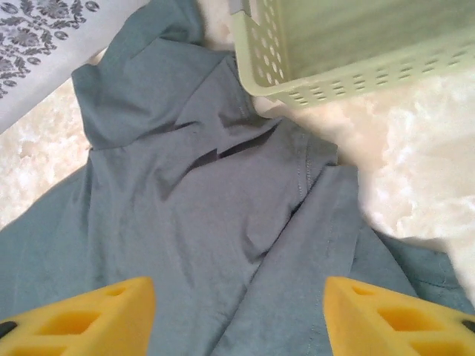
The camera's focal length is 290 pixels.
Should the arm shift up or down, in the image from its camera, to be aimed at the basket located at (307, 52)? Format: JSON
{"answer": "up"}
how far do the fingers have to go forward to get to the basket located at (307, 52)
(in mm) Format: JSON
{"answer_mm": 216}
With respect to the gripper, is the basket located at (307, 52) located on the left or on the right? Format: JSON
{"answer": "right"}
